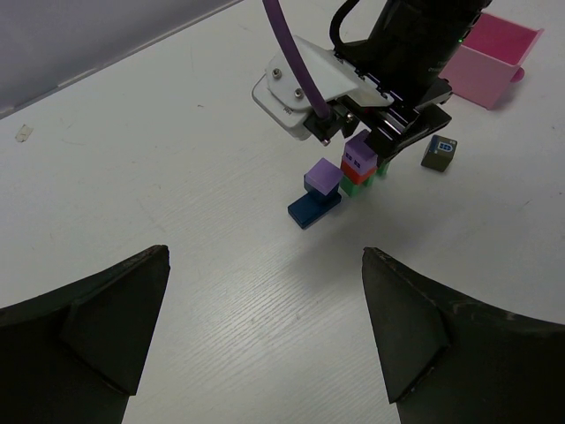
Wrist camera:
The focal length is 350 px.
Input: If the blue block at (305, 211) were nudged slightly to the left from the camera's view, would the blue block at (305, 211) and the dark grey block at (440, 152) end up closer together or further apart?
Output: Further apart
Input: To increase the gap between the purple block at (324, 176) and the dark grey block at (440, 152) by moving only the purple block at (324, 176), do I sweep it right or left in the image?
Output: Left
